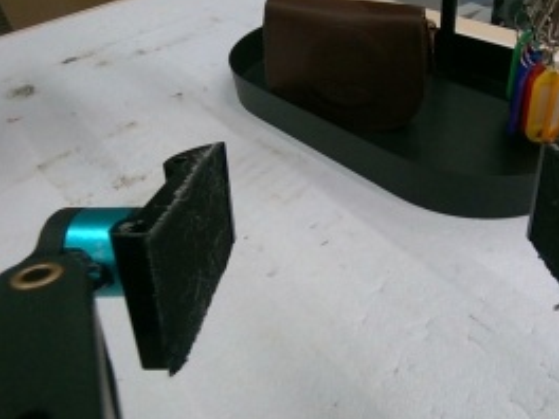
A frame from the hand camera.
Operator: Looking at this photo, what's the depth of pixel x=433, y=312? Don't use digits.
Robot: Twenty centimetres
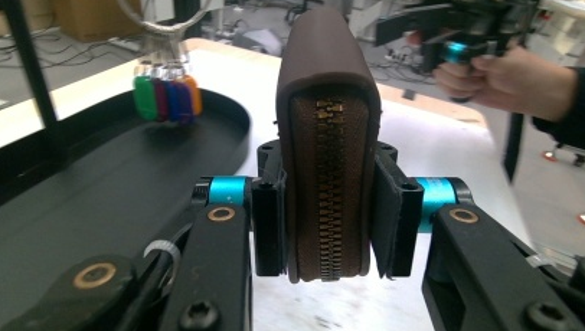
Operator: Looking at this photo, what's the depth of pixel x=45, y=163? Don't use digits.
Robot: Twenty-seven centimetres
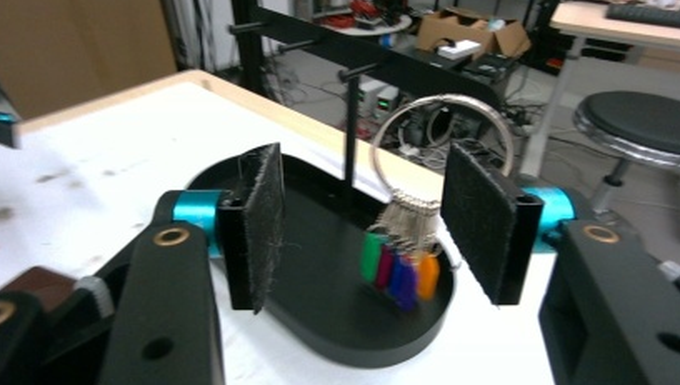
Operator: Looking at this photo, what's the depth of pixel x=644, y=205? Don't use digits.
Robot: One hundred forty-three centimetres
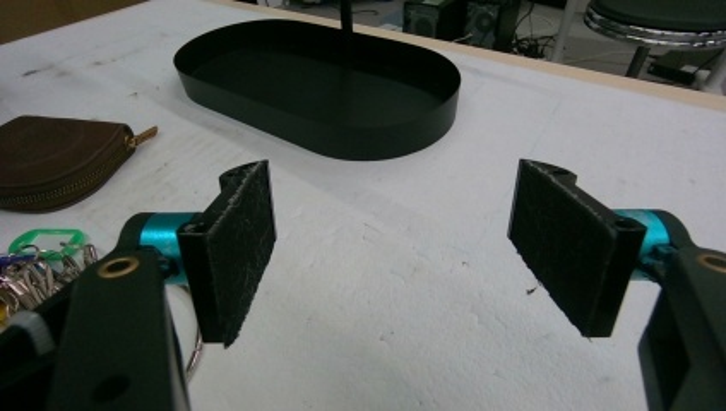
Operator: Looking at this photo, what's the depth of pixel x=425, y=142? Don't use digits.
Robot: Twenty-eight centimetres
